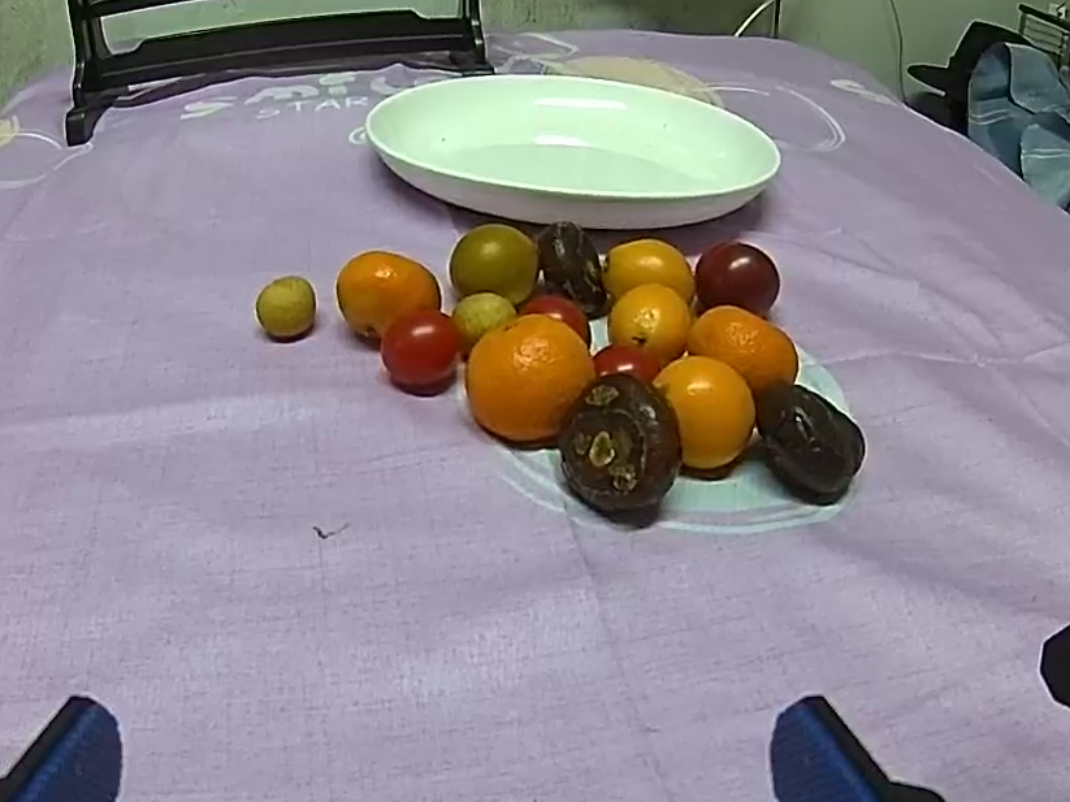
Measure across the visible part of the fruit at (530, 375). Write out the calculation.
True size: about 4.5 cm
Edge pixels: (530, 313), (530, 445)
Apparent size = 445 - 313 = 132 px
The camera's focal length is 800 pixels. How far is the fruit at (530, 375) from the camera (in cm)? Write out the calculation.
Distance from the camera = focal length * true size / apparent size = 800 * 4.5 / 132 = 27.3 cm
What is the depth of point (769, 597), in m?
0.227
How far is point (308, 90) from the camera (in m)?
0.608
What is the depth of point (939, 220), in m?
0.442
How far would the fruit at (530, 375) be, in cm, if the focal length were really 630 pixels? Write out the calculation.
Distance from the camera = focal length * true size / apparent size = 630 * 4.5 / 132 = 21.5 cm
